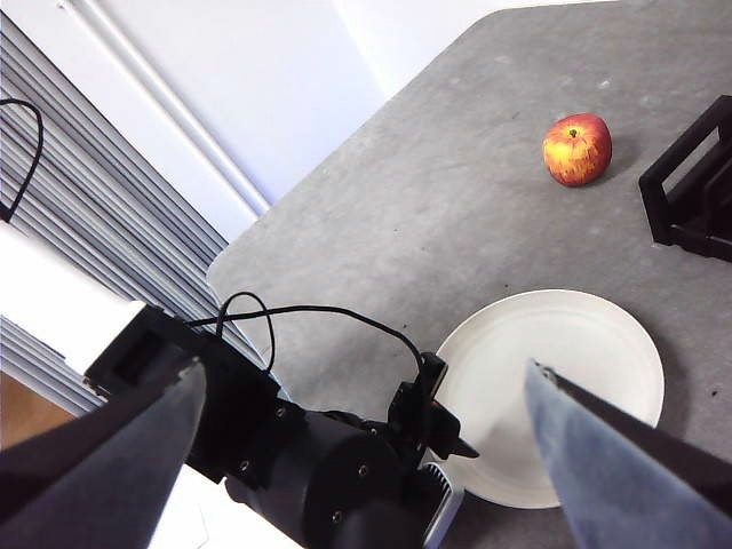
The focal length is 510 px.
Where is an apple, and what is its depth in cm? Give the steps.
Pixel: (578, 143)
Edges: (577, 114), (577, 185)
Apparent span = 185 - 114 = 71 px
Physical span ≈ 7.5 cm
Distance from the camera = focal length · physical span / apparent span = 510 · 7.5 / 71 = 53.9 cm
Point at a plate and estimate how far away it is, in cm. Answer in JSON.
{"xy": [575, 332], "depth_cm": 46.7}
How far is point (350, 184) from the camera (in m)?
0.862
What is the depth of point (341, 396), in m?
0.565
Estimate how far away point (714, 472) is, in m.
0.082
